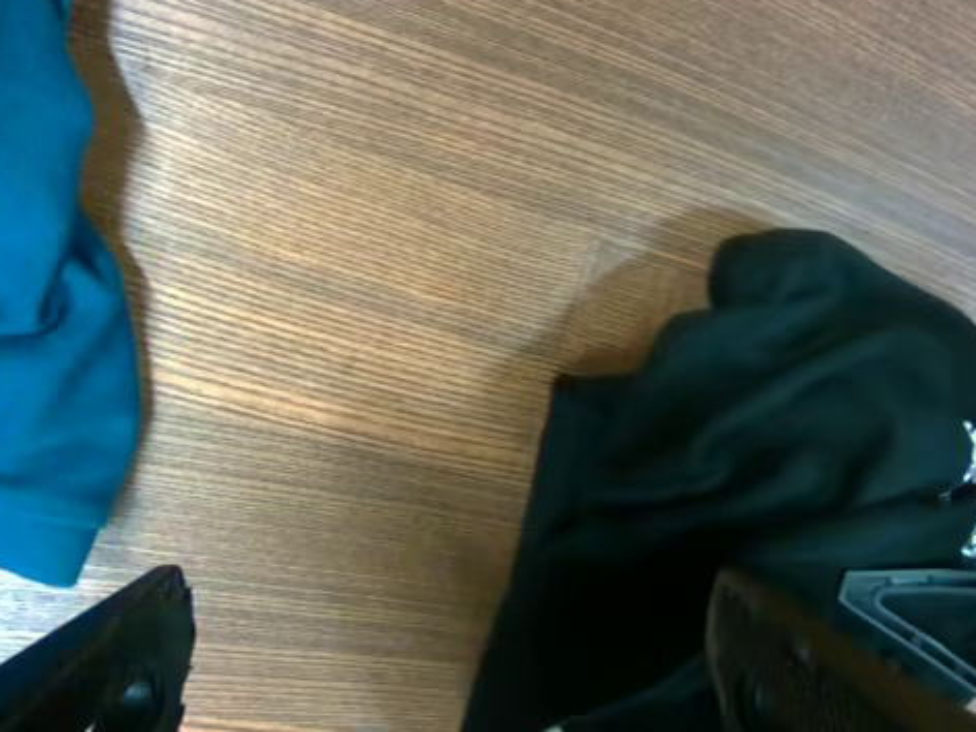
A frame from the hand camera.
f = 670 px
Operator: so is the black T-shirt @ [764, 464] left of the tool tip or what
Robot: no
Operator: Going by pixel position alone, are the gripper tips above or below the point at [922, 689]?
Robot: The gripper tips appear above the point at [922, 689] in the picture.
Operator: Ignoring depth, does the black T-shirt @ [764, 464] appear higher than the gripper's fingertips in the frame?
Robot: Yes.
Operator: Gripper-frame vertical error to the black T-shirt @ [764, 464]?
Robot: Move 7.0 centimetres down.
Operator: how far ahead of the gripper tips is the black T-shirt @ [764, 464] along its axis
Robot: Roughly 13.3 centimetres ahead of the tips.
